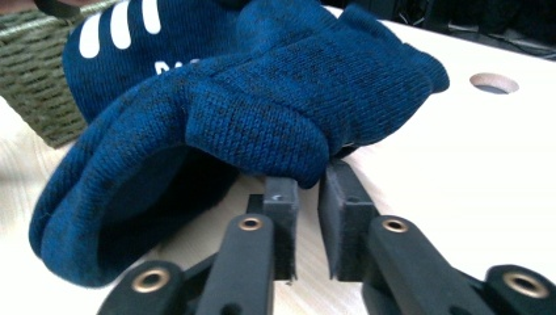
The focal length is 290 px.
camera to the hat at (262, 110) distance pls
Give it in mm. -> around 86 millimetres
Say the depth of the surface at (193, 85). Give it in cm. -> around 8.8 centimetres
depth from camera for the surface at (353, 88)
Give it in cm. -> around 9.8 centimetres
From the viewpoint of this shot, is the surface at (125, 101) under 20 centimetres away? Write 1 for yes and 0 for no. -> 1
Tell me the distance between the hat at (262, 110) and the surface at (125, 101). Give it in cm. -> around 4.8 centimetres
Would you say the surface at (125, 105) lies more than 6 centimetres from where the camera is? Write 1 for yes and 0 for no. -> 1
